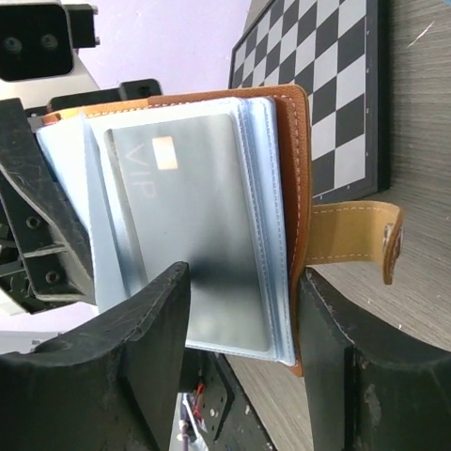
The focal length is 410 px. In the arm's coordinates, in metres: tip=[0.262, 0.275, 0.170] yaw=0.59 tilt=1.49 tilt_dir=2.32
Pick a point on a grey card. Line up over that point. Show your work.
Grey card: pixel (193, 211)
Going straight down, the gripper lands at: (241, 272)
Error right in the image: about 0.013 m (measured parallel to the ground, though from here the point appears left of the landing spot)
Error up in the image: about 0.012 m
Image right, in the arm's axes = (cos(yaw), sin(yaw)) = (cos(0.59), sin(0.59)) = (0.831, 0.556)
Image up, in the arm's axes = (-sin(yaw), cos(yaw)) = (-0.556, 0.831)
Move = error right * image right + error up * image up = 0.013 * (0.831, 0.556) + 0.012 * (-0.556, 0.831) = (0.004, 0.017) m
Target = tip + move = (0.262, 0.275) + (0.004, 0.017) = (0.266, 0.292) m
Length of the move = sqrt(0.004^2 + 0.017^2) = 0.017 m
Lined up to begin with (within 0.02 m)? 0.017 < 0.02, so yes
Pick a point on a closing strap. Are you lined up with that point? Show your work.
Closing strap: pixel (352, 230)
Going straight down, the gripper lands at: (241, 272)
Error right in the image: about 0.032 m
Error up in the image: about 0.009 m
Image right, in the arm's axes = (cos(yaw), sin(yaw)) = (cos(0.59), sin(0.59)) = (0.831, 0.556)
Image up, in the arm's axes = (-sin(yaw), cos(yaw)) = (-0.556, 0.831)
Move = error right * image right + error up * image up = 0.032 * (0.831, 0.556) + 0.009 * (-0.556, 0.831) = (0.022, 0.025) m
Target = tip + move = (0.262, 0.275) + (0.022, 0.025) = (0.284, 0.300) m
Length of the move = sqrt(0.022^2 + 0.025^2) = 0.033 m
Lined up (within 0.02 m)? 0.033 >= 0.02, so no
